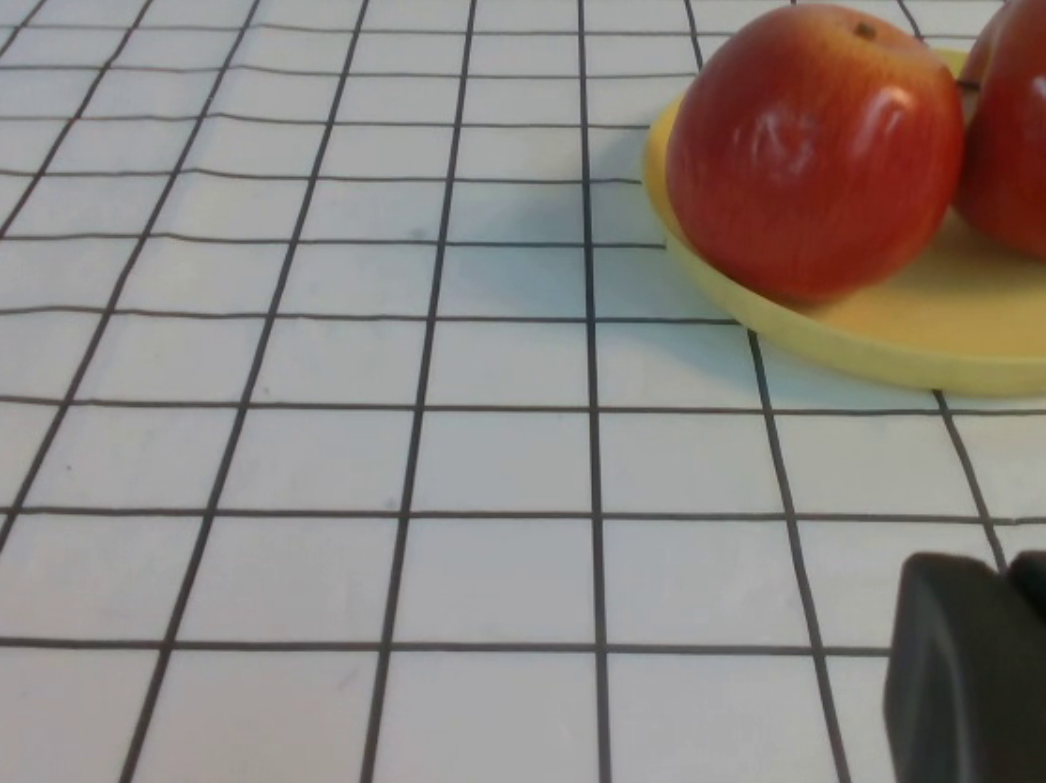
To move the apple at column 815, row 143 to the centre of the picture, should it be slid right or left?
left
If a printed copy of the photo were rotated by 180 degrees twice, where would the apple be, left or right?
right
